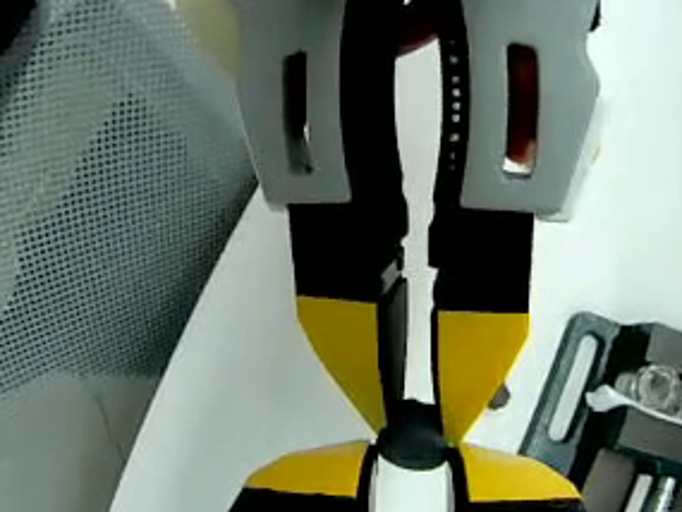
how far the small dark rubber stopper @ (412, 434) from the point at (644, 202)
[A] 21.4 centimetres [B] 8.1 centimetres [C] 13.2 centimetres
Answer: A
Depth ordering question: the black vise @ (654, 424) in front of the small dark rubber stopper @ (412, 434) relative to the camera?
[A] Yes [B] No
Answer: B
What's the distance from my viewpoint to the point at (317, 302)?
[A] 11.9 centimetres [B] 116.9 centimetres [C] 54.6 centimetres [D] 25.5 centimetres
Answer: A
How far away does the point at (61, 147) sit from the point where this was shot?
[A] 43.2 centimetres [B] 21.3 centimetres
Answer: B
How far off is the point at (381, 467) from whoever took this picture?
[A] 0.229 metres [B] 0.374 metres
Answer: A
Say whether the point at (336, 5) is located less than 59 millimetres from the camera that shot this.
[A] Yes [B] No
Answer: B
